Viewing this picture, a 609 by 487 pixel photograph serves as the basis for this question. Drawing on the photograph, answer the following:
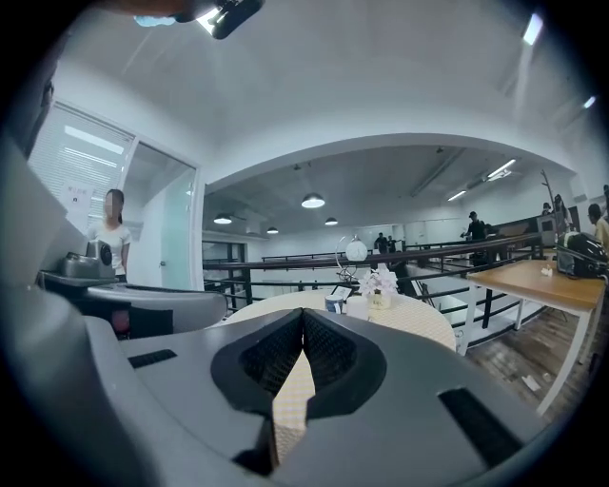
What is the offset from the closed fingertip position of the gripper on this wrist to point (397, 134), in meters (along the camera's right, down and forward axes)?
(0.927, -1.107, 0.975)

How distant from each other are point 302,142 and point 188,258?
191.1cm

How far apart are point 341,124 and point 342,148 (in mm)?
285

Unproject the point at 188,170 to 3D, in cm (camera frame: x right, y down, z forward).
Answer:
(-161.5, -97.9, 156.5)

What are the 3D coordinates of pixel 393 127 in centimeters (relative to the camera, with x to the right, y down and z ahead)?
(89.7, -113.9, 108.5)

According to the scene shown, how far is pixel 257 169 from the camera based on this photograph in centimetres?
162.9

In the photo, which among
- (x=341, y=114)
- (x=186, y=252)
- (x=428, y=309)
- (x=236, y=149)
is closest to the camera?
(x=428, y=309)

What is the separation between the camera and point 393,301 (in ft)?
2.20

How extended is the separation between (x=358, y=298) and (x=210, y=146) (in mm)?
2710

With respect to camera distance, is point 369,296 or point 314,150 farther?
point 314,150

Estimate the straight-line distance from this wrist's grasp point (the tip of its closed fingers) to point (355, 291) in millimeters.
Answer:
802

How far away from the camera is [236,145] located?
1.73 meters

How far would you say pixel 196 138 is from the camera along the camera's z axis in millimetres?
1556

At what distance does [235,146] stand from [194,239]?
1.40m

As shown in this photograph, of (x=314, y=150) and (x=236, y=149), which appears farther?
(x=236, y=149)

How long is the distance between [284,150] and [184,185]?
4.770ft

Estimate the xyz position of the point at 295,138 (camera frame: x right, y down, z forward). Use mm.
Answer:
(-102, -1155, 1415)

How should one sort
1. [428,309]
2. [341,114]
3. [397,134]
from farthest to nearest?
[341,114] > [397,134] > [428,309]

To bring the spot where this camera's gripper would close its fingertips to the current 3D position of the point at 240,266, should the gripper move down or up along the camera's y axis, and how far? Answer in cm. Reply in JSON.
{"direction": "down", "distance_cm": 24.8}

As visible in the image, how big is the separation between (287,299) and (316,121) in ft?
6.02

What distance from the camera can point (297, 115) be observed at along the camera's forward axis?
1.46 meters

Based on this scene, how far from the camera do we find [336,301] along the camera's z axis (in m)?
0.54

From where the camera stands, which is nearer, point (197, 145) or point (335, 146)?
point (335, 146)

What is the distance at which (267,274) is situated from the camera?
6.92 metres

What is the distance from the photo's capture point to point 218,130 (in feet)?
6.17

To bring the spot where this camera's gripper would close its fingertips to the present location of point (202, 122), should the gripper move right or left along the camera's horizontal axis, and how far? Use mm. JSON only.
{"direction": "left", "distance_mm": 1623}

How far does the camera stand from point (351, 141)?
1240 millimetres
